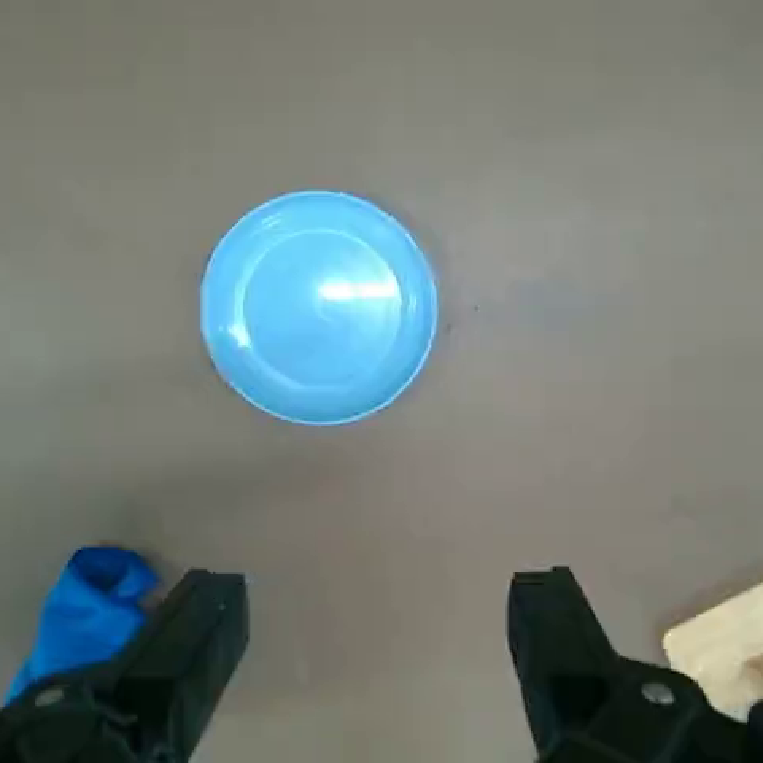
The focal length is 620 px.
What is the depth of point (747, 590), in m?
0.624
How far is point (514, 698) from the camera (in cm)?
61.4
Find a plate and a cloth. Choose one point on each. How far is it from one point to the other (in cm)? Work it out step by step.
Plate: pixel (321, 307), depth ~ 53.9 cm
Cloth: pixel (80, 615), depth ~ 50.8 cm
Difference across the image ~ 32.7 cm
Depth difference = 53.9 - 50.8 = 3.1 cm
Straight-line distance = sqrt(difference across the image**2 + depth difference**2) = sqrt(32.7**2 + 3.1**2) = 32.8 cm
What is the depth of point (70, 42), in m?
0.497
